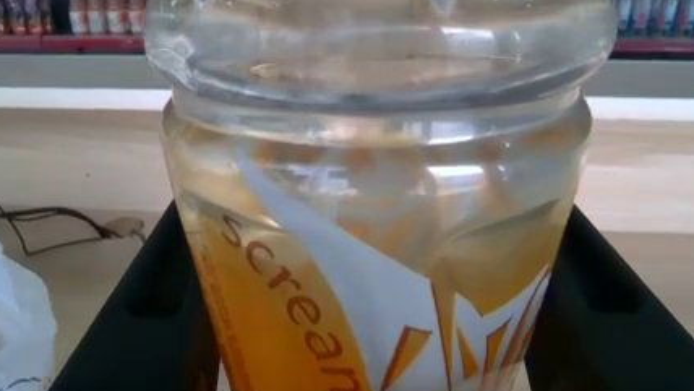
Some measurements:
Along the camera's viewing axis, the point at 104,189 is 0.561 m out.
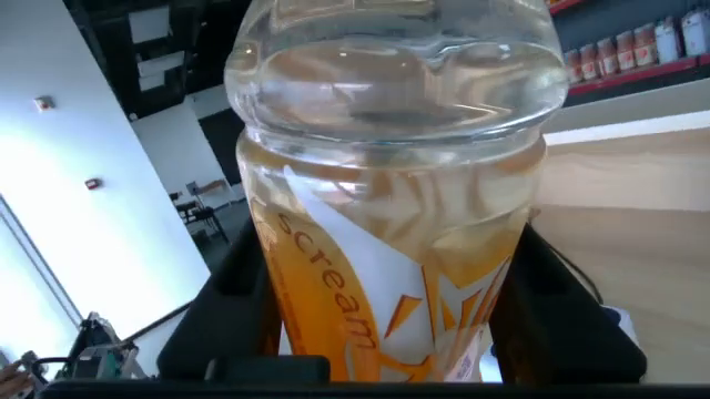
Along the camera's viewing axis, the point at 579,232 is 0.542 m out.
